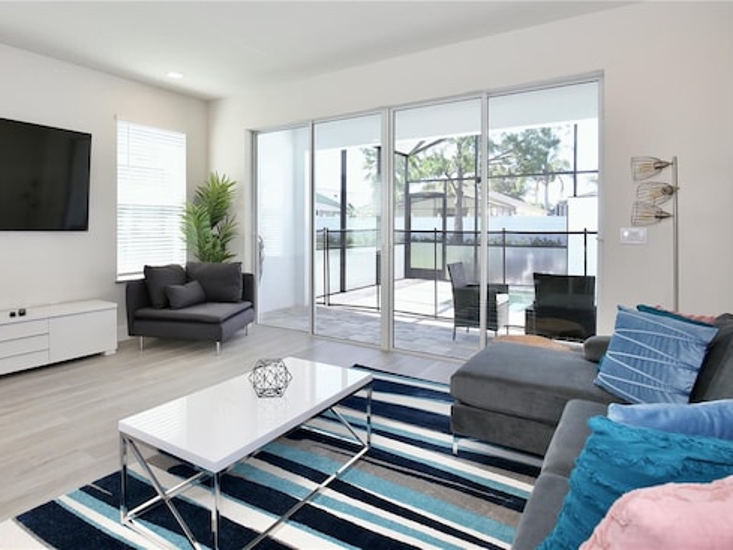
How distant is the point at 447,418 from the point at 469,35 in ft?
10.7

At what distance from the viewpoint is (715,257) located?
11.6 feet

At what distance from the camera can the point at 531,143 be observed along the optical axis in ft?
13.8

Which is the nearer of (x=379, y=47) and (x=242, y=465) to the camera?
(x=242, y=465)

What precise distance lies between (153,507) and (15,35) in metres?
4.20

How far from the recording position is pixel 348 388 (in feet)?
8.18

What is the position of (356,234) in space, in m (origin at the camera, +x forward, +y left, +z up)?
(5.24, 0.13, 0.45)

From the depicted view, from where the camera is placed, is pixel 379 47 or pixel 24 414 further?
pixel 379 47

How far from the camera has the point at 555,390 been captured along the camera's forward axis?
2.40 m

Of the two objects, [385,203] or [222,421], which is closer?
[222,421]

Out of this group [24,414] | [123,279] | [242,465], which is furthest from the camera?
[123,279]

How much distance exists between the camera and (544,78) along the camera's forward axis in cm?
408

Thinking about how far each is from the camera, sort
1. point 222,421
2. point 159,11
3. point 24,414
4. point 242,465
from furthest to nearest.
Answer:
point 159,11 → point 24,414 → point 242,465 → point 222,421

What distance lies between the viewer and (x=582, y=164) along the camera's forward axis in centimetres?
403

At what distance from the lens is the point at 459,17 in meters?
3.89

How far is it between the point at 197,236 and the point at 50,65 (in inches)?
89.8

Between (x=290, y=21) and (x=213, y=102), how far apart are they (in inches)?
105

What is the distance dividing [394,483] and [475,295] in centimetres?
254

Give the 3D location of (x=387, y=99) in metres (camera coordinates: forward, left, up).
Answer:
(4.83, -0.20, 1.77)

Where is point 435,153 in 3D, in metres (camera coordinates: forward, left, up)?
(4.67, -0.66, 1.18)

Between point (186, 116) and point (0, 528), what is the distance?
5121mm

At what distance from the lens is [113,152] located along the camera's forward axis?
16.5 feet

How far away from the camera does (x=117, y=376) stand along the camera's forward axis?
3856 mm
